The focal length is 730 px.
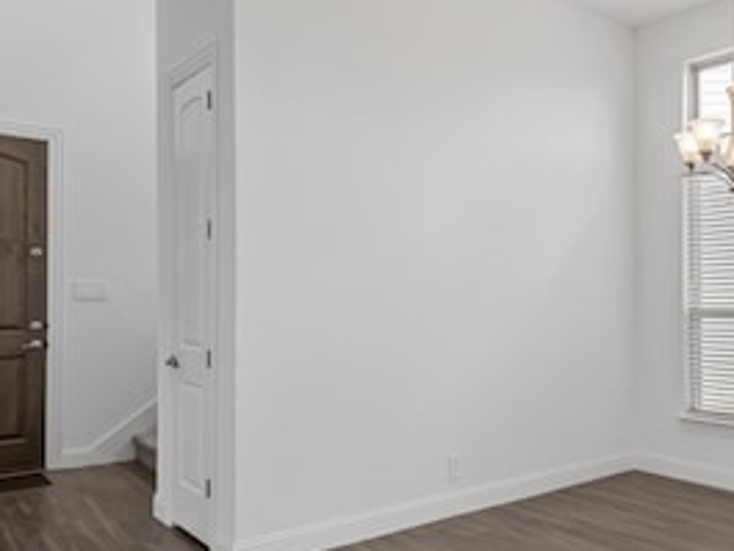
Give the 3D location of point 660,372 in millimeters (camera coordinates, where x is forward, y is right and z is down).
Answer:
(5139, 2208, 734)

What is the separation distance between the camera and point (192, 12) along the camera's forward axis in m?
4.41

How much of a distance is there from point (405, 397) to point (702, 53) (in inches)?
126

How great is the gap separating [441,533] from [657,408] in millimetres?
2066

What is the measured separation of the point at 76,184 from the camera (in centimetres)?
658

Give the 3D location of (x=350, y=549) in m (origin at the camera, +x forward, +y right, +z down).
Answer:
(3.98, -0.04, 1.44)

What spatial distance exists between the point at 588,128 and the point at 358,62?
1.89 meters

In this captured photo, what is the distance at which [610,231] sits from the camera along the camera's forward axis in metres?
5.27

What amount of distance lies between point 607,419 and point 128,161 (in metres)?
4.39

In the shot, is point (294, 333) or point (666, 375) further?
point (666, 375)

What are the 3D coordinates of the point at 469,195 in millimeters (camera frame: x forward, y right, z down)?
(4613, 676, -504)

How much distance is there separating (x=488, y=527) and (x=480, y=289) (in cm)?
145

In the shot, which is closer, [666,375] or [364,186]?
[364,186]

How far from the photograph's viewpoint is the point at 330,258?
4127 mm

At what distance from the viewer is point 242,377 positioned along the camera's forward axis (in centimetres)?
386

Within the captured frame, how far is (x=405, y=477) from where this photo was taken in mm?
4291

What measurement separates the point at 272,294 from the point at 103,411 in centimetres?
320

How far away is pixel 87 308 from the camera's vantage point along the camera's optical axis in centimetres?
659

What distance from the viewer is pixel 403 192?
172 inches

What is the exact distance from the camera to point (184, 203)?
463 centimetres

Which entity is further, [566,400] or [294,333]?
[566,400]
